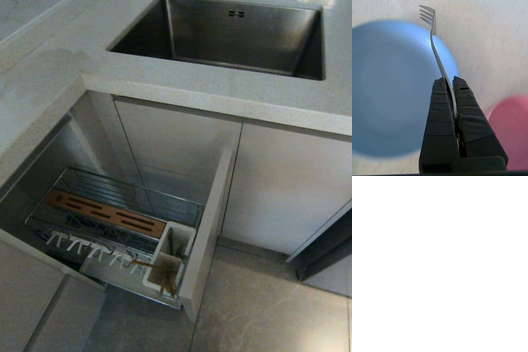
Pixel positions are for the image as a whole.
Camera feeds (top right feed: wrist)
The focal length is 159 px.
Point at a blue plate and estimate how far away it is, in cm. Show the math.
Location: (366, 92)
Endpoints: (353, 153), (391, 20)
Apparent size = sqrt((391 - 353)**2 + (153 - 20)**2) = 138 px
Real size ~ 19.3 cm
Depth = focal length * real size / apparent size = 159 * 19.3 / 138 = 22.2 cm
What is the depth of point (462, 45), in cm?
28.8
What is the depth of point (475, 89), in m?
0.267
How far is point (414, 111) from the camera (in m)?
0.234
